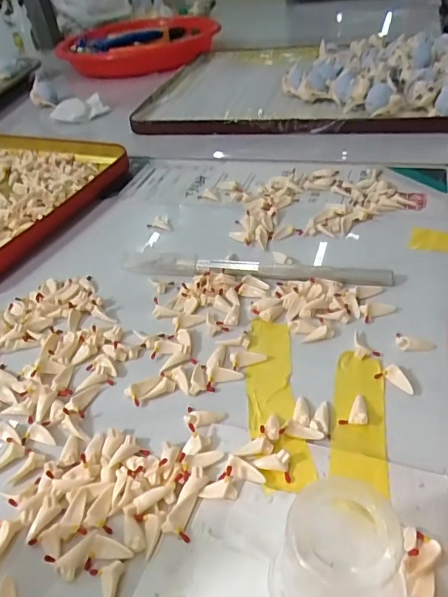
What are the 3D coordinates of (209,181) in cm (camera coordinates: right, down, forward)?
(-1.1, -8.8, 36.3)

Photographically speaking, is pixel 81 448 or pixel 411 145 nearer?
pixel 81 448

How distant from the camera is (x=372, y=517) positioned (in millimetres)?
116

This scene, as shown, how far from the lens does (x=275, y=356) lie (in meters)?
0.212

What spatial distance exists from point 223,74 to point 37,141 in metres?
0.225

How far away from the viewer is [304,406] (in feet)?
0.609

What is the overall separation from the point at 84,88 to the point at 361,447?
1.871ft

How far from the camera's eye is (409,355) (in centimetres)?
20.3

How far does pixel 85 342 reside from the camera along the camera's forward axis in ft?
0.748

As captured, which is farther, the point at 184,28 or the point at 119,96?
the point at 184,28

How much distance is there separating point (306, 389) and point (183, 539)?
7.7 centimetres

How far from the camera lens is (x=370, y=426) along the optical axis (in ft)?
0.578

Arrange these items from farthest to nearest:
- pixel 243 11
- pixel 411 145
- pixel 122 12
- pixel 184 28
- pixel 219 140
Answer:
pixel 243 11, pixel 122 12, pixel 184 28, pixel 219 140, pixel 411 145

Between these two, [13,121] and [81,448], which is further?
[13,121]

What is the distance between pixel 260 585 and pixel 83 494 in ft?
0.229

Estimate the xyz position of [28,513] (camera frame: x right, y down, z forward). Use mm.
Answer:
(-68, 75, 163)

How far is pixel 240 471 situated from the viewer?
0.164 metres

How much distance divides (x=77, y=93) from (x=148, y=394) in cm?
51.0

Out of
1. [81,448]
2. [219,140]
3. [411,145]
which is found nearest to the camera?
[81,448]

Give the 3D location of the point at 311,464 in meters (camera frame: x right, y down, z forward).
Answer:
(0.031, 0.060, 0.165)

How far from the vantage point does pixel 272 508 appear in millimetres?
152

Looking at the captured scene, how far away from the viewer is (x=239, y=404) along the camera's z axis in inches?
7.64

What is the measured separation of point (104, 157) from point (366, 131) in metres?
0.218
